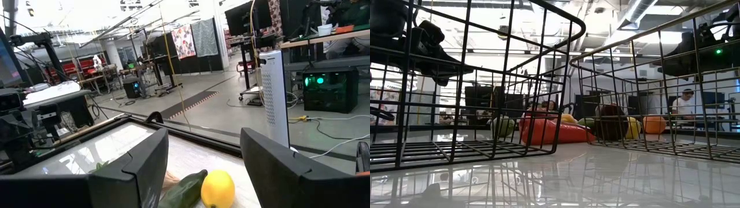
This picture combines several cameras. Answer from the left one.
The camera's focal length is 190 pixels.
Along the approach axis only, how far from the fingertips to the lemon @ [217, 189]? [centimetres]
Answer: The lemon @ [217, 189]: 11.4 centimetres.
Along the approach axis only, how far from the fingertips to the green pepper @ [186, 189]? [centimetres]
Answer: The green pepper @ [186, 189]: 14.3 centimetres.
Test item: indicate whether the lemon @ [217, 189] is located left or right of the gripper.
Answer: Right, no doubt.
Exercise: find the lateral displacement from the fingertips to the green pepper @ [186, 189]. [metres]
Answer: Around 0.012 metres left.
